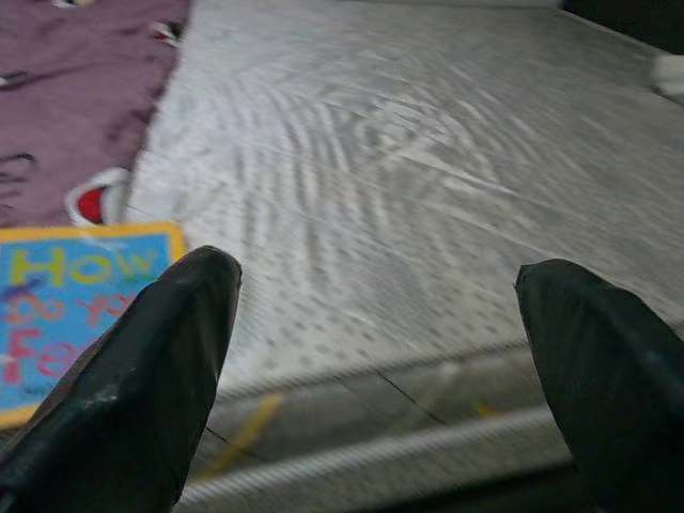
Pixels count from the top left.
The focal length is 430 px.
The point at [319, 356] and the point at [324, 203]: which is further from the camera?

the point at [324, 203]

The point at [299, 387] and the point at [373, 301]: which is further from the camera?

the point at [373, 301]

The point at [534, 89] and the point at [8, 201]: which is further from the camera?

the point at [534, 89]

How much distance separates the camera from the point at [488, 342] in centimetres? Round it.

about 38 cm

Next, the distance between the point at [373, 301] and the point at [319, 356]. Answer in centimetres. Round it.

about 8 cm

